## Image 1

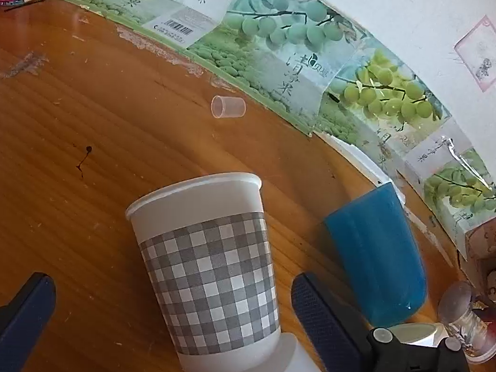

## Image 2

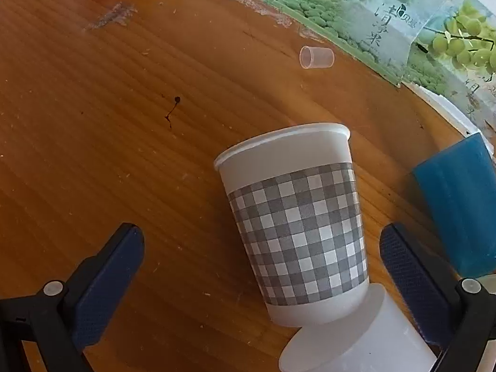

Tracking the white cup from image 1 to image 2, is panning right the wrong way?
No.
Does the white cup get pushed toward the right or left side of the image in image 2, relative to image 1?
Right.
